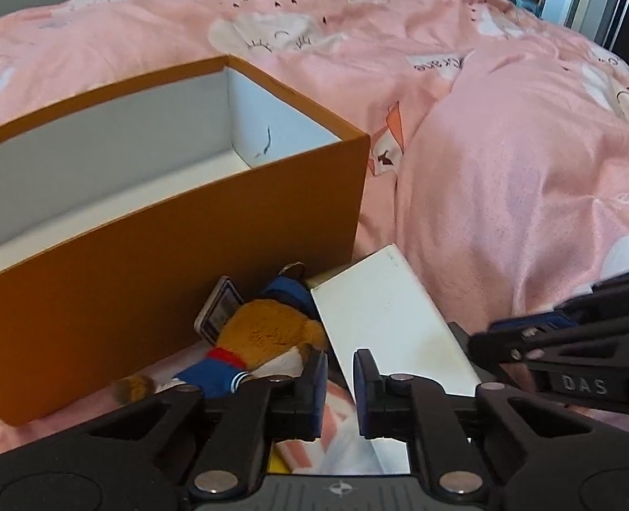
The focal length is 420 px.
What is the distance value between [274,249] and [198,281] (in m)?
0.06

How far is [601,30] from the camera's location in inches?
60.14

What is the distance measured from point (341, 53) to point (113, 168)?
38.4 centimetres

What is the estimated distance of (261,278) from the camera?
290 mm

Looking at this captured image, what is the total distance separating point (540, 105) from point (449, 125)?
8.7 cm

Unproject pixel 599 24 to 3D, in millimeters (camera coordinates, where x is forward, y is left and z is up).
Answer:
(1520, -1426, 1201)

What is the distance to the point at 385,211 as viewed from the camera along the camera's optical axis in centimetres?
36.1

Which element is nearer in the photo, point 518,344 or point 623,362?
point 623,362

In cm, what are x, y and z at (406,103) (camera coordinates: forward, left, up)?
(46.2, -10.6, 17.9)

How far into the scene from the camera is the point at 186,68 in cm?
36.6

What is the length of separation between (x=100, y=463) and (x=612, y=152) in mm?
380

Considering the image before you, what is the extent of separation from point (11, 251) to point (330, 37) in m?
0.55

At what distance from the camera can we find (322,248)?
310 millimetres

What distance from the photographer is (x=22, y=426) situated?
227 millimetres

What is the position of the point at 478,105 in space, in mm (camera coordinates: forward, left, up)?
(342, -146, 137)

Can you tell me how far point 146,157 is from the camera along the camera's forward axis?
40.1 cm

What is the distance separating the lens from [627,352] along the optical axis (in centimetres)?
11.0

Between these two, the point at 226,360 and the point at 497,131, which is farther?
the point at 497,131

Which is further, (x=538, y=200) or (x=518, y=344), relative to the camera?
(x=538, y=200)

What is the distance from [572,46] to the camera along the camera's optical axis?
706 mm

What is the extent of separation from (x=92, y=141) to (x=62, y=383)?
0.23 m

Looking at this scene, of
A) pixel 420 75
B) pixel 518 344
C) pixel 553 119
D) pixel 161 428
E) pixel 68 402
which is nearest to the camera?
pixel 161 428

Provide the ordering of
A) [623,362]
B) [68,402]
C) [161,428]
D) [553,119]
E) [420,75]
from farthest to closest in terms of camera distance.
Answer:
[420,75] > [553,119] > [68,402] > [623,362] > [161,428]
